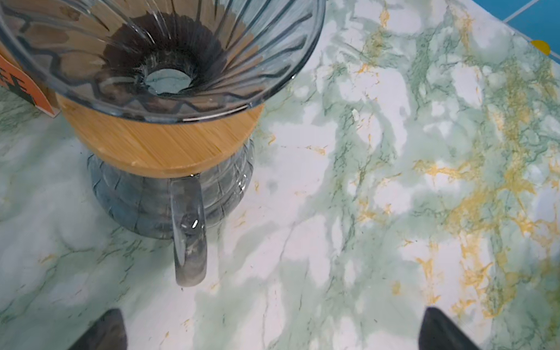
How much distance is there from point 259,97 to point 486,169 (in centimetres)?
29.8

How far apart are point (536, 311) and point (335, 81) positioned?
9.12 inches

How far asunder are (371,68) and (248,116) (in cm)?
21.2

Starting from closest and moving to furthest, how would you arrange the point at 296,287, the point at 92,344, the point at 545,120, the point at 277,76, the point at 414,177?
the point at 92,344, the point at 277,76, the point at 296,287, the point at 414,177, the point at 545,120

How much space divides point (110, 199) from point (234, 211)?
0.08 meters

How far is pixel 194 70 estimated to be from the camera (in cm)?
18.4

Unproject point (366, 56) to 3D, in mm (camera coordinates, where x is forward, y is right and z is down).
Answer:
(349, 85, -111)

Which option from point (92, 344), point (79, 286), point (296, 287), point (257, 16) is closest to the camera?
point (92, 344)

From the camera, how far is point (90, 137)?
15.1 centimetres

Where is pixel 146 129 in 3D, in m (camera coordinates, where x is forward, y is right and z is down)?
(0.158, -0.058, -0.020)

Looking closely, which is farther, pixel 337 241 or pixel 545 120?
pixel 545 120

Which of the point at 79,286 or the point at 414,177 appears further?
the point at 414,177

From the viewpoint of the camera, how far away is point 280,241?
0.27m

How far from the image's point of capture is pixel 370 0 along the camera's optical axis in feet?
1.24

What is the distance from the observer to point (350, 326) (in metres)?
0.27

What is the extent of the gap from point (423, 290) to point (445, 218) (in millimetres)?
60

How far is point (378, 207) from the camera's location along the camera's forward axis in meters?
0.30

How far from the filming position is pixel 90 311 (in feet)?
0.75

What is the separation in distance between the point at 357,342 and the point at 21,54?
247 millimetres

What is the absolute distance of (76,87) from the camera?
9.8 centimetres

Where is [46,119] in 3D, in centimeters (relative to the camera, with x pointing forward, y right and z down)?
(25.3, -16.6, -3.8)

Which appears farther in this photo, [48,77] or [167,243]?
[167,243]

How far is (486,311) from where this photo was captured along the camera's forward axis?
0.971 feet
